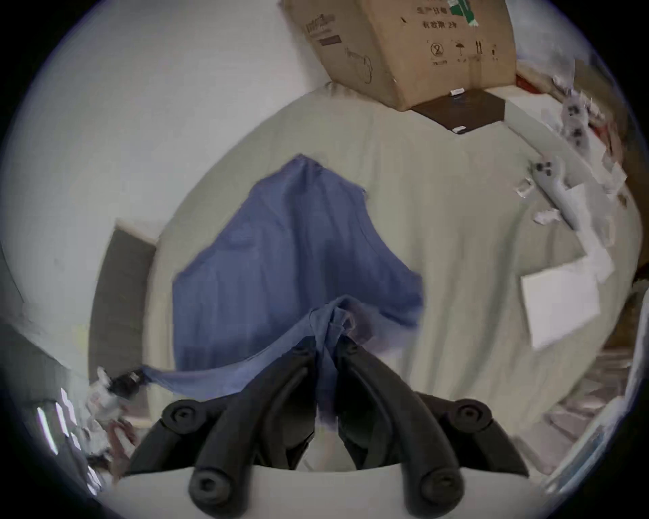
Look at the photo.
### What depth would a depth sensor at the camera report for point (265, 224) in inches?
14.1

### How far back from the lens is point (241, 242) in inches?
15.3

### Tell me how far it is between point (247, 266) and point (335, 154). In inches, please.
11.8

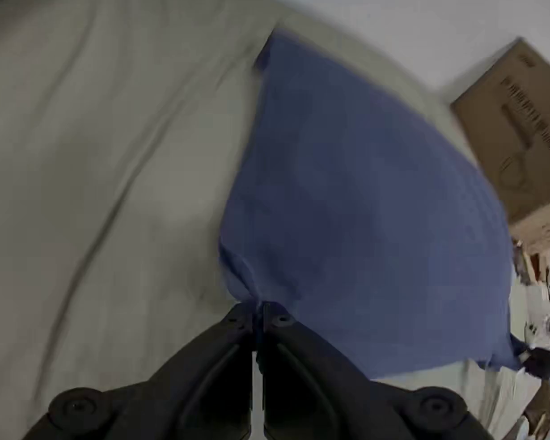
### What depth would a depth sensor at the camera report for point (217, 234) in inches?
6.7

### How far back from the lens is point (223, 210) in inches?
7.0

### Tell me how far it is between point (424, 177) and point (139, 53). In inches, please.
14.4

